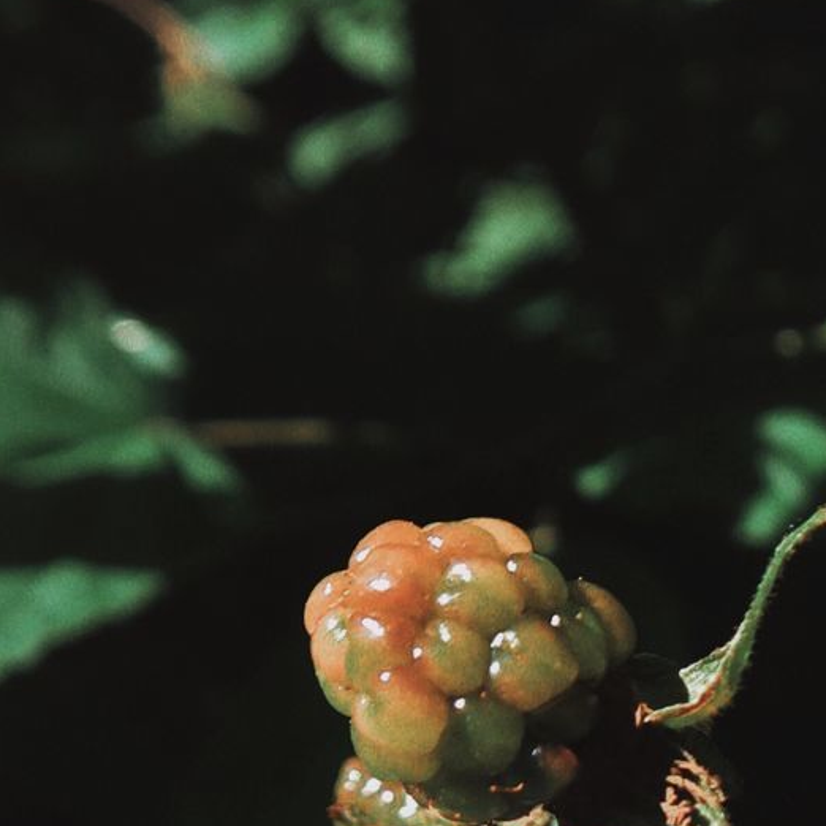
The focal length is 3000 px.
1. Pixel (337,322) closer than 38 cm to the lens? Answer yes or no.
yes
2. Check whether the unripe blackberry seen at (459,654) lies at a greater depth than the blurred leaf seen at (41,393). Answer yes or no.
no
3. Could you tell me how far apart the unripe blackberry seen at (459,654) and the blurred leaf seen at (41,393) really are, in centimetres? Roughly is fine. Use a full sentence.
The estimated distance from the blurred leaf seen at (41,393) to the unripe blackberry seen at (459,654) is 11 cm.
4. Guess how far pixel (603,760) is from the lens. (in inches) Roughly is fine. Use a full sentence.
Measured from the camera, pixel (603,760) is 6 in away.
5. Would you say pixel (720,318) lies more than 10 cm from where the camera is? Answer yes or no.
yes
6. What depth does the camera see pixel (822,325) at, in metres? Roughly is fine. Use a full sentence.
Relative to the camera, pixel (822,325) sits at a depth of 0.23 m.
